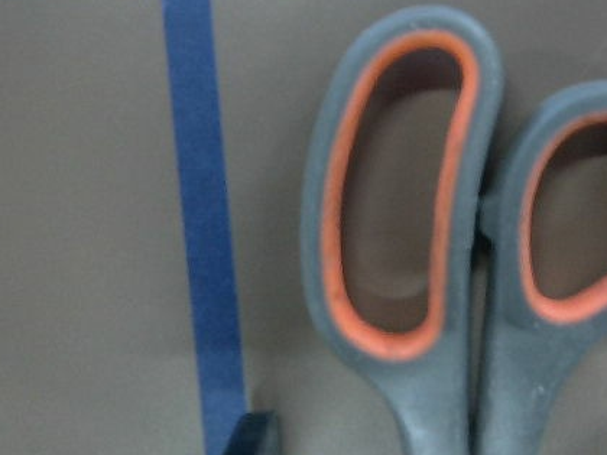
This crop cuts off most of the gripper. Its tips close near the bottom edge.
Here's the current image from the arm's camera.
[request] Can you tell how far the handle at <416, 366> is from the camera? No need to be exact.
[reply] Estimated at 5 in.
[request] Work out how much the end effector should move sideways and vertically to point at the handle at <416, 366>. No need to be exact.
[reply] 0 in to the left and 1 in up, roughly.
